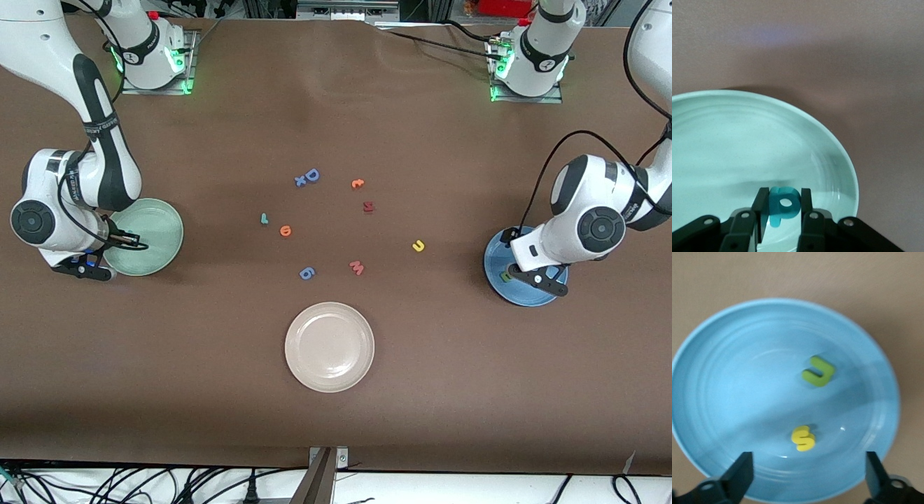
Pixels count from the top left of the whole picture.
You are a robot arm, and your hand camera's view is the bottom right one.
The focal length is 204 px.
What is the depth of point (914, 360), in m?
0.191
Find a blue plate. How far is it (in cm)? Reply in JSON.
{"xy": [732, 384], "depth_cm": 18.4}
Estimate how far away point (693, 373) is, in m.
0.171
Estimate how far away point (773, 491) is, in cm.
21.1
